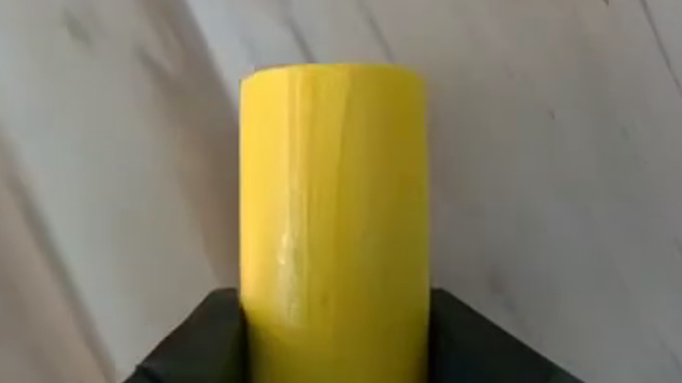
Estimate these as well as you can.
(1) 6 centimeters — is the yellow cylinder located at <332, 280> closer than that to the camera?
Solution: no
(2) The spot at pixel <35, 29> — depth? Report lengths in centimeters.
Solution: 12.0 centimeters
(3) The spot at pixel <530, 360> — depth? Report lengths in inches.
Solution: 3.2 inches
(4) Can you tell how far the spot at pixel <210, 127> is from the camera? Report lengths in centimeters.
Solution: 12.1 centimeters
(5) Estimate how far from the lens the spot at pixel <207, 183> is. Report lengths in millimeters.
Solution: 120 millimeters
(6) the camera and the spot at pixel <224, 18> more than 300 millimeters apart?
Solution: no
